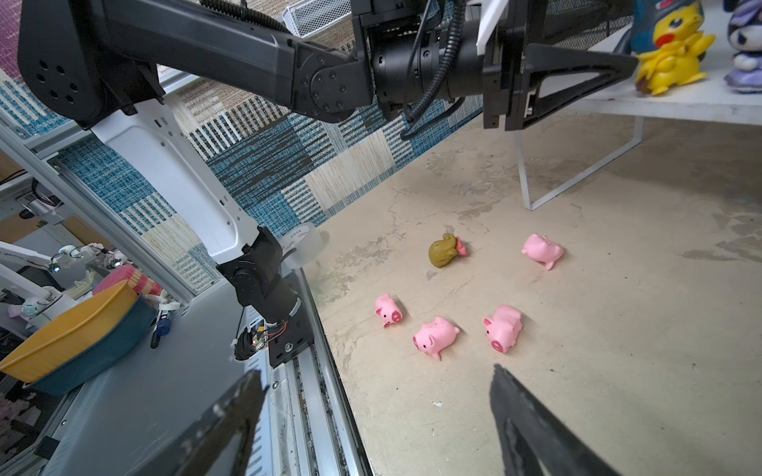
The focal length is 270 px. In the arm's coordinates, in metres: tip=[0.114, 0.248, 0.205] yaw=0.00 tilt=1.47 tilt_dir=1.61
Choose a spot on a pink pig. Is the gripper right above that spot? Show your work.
Pink pig: pixel (437, 333)
Going straight down, the gripper lands: below the image
Gap right in the image ≈ 0.003 m
Gap up in the image ≈ 0.140 m
Image right, in the arm's axes = (cos(yaw), sin(yaw)) = (cos(0.00), sin(0.00)) = (1.000, 0.000)
Image up, in the arm's axes = (-sin(yaw), cos(yaw)) = (0.000, 1.000)
Move = gap right * image right + gap up * image up = 0.003 * (1.000, 0.000) + 0.140 * (0.000, 1.000) = (0.003, 0.140) m
Target = tip + move = (0.114, 0.248) + (0.003, 0.140) = (0.117, 0.388) m
Distance to move = sqrt(0.003^2 + 0.140^2) = 0.140 m
Lined up (within 0.02 m)? 0.140 >= 0.02, so no
